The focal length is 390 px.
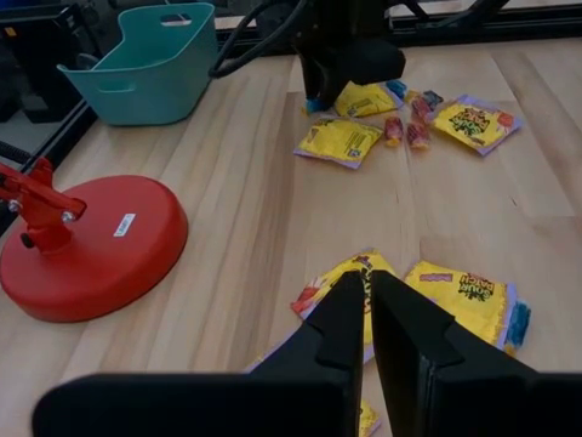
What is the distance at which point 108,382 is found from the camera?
1.43 inches

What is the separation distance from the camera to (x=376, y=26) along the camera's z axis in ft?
1.35

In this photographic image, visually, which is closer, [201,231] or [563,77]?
[201,231]

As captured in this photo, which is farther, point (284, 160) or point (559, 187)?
point (284, 160)

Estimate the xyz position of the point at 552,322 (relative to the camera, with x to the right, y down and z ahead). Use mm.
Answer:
(176, 70, 248)

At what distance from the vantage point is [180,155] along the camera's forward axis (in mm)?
447

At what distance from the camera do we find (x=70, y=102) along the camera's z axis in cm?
225.6

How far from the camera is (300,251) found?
1.064 ft

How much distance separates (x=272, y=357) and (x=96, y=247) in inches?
11.81

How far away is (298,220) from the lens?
0.35m

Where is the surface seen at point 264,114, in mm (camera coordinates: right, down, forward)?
(-31, -127, 487)

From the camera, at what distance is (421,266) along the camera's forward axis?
0.29 meters

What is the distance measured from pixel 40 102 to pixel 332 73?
94.94 inches

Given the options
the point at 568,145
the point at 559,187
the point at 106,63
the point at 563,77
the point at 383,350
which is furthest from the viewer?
the point at 106,63

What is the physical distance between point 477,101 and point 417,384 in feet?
1.42

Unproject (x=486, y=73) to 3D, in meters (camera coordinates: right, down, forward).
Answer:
(0.254, -0.188, 0.488)

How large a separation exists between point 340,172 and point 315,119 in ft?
0.34

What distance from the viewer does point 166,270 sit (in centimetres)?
32.7

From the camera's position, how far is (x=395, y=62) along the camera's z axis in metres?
0.38

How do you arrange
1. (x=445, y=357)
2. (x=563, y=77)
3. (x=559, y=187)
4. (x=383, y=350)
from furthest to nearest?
(x=563, y=77) → (x=559, y=187) → (x=383, y=350) → (x=445, y=357)

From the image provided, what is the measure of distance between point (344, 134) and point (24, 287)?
1.012ft

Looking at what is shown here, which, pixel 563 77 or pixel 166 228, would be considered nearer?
pixel 166 228

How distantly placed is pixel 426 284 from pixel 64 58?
236.6cm
